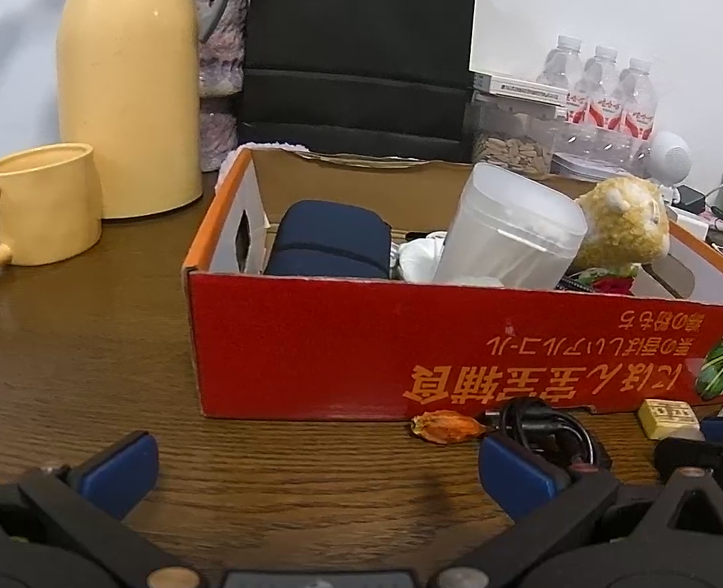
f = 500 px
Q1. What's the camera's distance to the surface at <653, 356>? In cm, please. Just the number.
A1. 21.0

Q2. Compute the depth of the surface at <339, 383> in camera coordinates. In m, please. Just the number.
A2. 0.195

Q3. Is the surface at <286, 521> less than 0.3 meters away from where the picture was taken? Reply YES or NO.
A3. YES.

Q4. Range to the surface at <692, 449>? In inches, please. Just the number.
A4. 6.7

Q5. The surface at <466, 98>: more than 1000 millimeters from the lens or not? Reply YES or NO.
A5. NO.

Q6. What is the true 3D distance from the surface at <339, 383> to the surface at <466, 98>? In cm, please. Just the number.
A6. 43.5

